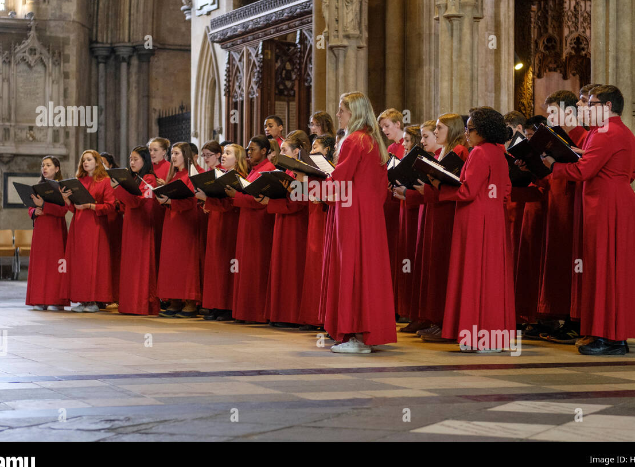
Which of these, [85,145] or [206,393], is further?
[85,145]

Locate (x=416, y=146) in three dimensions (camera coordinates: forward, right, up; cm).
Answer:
(741, 73, 64)

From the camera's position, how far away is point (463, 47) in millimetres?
11596

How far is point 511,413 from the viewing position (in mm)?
4787

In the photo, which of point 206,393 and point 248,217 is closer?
point 206,393

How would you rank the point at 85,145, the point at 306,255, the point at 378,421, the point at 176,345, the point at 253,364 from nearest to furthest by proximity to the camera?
the point at 378,421 → the point at 253,364 → the point at 176,345 → the point at 306,255 → the point at 85,145

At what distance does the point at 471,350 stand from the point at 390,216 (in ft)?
7.97

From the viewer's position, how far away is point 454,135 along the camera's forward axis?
798cm

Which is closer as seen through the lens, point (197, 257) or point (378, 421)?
point (378, 421)

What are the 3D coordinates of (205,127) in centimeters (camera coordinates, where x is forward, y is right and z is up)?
(2053, -229, 218)

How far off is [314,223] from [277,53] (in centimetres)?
912

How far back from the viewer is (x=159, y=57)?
1089 inches

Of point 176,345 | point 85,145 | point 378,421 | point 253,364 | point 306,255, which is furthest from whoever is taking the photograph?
point 85,145

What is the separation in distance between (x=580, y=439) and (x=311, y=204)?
5.32 meters

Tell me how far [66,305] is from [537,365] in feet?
21.6

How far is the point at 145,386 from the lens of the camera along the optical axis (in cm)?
554

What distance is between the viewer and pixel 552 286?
821 centimetres

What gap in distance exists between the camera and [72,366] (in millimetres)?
6394

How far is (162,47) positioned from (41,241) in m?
17.2

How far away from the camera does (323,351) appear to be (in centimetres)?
747

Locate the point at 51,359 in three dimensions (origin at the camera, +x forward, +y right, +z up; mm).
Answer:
(6782, -1792, -848)

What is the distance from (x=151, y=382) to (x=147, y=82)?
22.4 m

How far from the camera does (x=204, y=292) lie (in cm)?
1036
